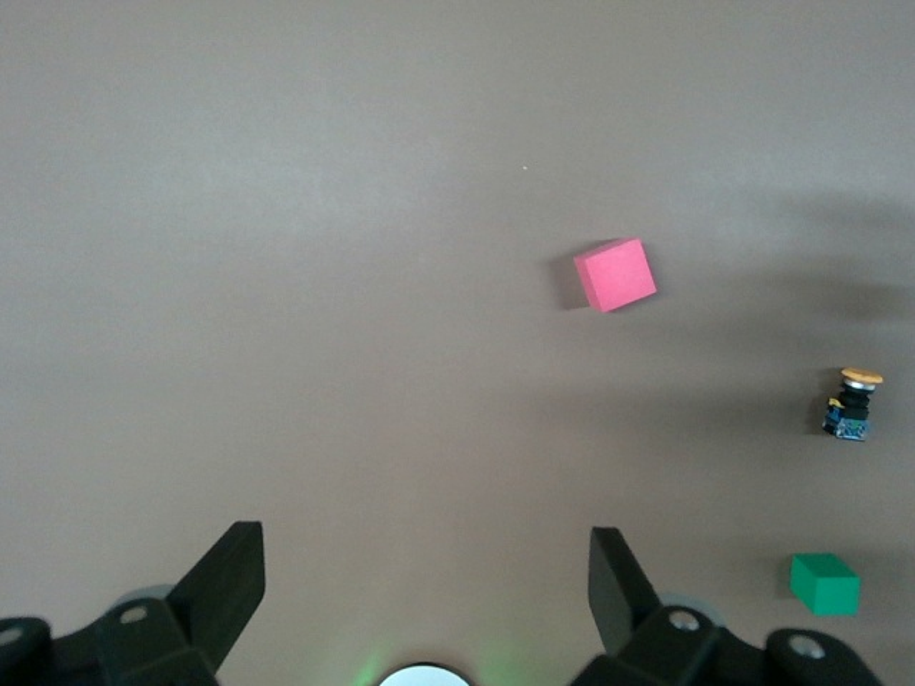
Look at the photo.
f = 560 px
If this shot were displayed unmirrored, unlike a selfie preview, is the pink cube seen at (615, 272) on the right or left of the green cube seen at (824, 582)?
[A] right
[B] left
[B]
Going from the bottom of the image toward the top, which do you get to later: the pink cube seen at (615, 272) or the green cube seen at (824, 582)?
[A] the pink cube
[B] the green cube
[A]
Was the camera aimed too far right to have the pink cube seen at (615, 272) centred?
[A] no
[B] yes
[A]
